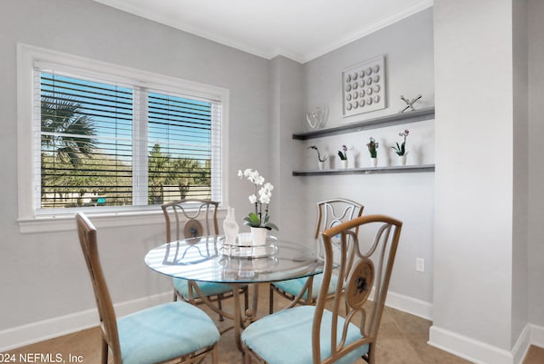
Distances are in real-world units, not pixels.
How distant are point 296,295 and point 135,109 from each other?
2.11m

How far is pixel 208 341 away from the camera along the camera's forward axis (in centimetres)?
135

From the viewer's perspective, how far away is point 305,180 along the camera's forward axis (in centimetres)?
364

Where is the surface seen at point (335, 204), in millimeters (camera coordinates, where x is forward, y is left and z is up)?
(3226, -693, -246)

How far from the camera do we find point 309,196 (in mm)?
3579

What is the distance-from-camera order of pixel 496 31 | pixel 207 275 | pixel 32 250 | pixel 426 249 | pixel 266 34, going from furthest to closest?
pixel 266 34, pixel 426 249, pixel 32 250, pixel 496 31, pixel 207 275

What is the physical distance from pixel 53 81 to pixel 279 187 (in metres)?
2.25

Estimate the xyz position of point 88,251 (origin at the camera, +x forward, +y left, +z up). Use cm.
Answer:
(110, 68, -26)

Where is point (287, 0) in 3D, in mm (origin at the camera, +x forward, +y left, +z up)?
(2509, -134, 1528)

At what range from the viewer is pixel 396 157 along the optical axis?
107 inches

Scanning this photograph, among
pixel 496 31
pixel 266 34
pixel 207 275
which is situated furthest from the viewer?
pixel 266 34

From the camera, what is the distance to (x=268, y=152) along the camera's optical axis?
3.52m

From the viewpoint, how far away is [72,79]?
7.78ft

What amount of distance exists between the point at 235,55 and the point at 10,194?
7.72 ft

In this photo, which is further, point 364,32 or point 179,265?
point 364,32

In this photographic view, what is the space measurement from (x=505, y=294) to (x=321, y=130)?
6.88 ft

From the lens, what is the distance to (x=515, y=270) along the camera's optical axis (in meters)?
1.81

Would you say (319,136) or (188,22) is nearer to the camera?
(188,22)

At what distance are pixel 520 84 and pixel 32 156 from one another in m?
3.36

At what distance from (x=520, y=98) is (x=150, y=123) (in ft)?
9.38

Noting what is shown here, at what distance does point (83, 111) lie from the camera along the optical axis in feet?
7.95

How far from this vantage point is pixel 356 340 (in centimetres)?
127

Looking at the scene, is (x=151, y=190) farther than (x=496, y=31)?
Yes
